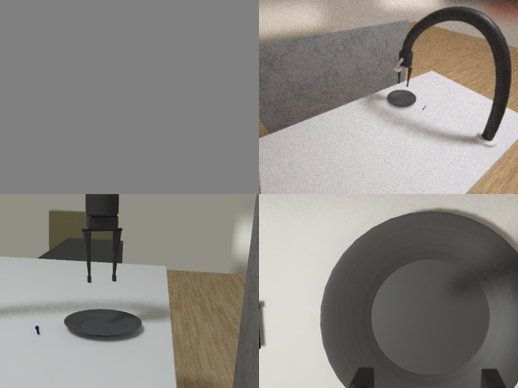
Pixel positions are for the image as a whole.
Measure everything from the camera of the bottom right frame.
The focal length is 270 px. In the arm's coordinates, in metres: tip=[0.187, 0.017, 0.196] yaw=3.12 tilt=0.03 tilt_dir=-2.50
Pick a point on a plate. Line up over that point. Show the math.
Plate: at (430, 315)
Where the gripper would land: (425, 315)
Offset right in the image ≈ 0.005 m
Offset up in the image ≈ 0.000 m
Image right, in the arm's axes = (cos(yaw), sin(yaw)) = (cos(3.12), sin(3.12)) = (-1.000, 0.022)
Image up, in the arm's axes = (-sin(yaw), cos(yaw)) = (-0.022, -1.000)
Move = offset right × image right + offset up × image up = 0.005 × (-1.000, 0.022) + 0.000 × (-0.022, -1.000) = (-0.005, 0.000) m
Goal = tip + move = (0.187, 0.017) + (-0.005, 0.000) = (0.182, 0.017) m
Length of the move = √((-0.005)² + 0.000²) = 0.005 m
Lined up to begin with (within 0.02 m)? 0.005 < 0.02, so yes
